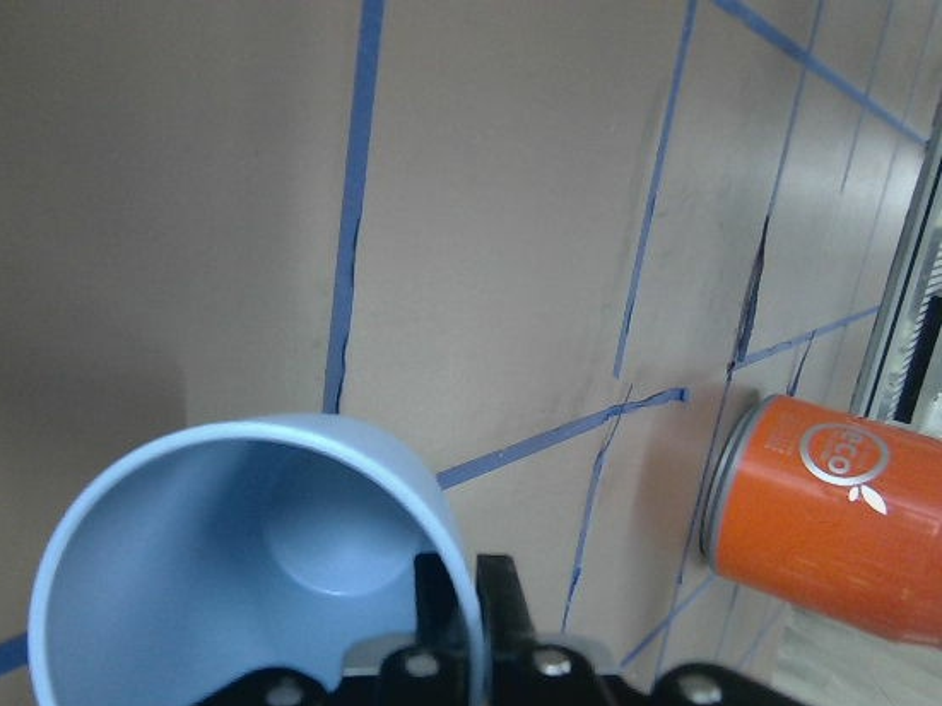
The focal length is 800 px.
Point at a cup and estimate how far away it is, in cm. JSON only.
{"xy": [236, 547], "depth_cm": 21.6}
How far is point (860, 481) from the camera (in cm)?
65.5
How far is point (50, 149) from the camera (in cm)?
17.4
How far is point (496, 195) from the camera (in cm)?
31.5
